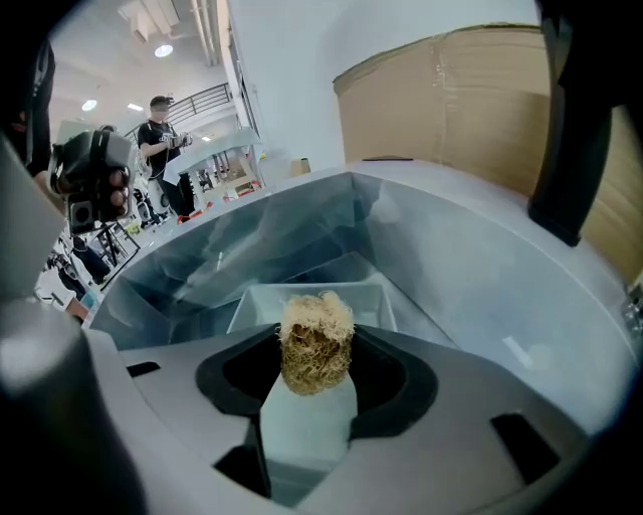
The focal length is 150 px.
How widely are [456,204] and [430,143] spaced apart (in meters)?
0.178

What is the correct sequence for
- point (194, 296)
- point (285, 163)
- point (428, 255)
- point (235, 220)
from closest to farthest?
point (428, 255) → point (235, 220) → point (194, 296) → point (285, 163)

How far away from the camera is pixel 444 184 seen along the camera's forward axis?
106 mm

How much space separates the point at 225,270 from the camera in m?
0.176

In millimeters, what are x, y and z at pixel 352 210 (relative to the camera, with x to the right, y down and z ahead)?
(46, -60, 209)

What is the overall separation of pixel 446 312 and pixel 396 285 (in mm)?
76

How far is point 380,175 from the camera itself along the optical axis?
0.467ft

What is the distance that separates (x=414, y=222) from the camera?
0.122 metres

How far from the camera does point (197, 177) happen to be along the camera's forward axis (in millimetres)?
824

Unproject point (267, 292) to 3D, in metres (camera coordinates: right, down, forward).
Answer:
(-0.062, 0.047, 0.173)

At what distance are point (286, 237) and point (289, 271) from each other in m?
0.057

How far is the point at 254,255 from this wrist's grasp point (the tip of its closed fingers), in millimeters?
119

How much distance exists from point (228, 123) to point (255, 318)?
6.627 m

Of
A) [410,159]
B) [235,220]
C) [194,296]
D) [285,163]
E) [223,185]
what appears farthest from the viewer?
[223,185]

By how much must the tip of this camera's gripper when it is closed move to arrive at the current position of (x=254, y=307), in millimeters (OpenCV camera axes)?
(-74, 15, 68)

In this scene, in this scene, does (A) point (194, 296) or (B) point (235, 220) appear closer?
(B) point (235, 220)

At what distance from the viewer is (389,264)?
0.185 m

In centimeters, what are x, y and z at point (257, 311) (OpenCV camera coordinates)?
(-7.8, 7.5, 17.7)

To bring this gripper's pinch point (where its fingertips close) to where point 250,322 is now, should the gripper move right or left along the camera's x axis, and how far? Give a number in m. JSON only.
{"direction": "left", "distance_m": 0.075}

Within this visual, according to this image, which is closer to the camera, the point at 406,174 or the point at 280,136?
the point at 406,174

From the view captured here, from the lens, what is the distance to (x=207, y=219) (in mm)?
139

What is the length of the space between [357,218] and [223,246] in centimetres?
17.9

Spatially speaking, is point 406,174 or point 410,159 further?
point 410,159

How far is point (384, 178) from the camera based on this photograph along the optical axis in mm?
134

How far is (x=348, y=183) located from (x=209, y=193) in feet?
3.835

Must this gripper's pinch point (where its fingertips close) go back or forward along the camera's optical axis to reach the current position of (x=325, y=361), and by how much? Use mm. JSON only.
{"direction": "back", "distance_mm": 32}

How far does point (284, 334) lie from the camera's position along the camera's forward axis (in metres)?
0.077
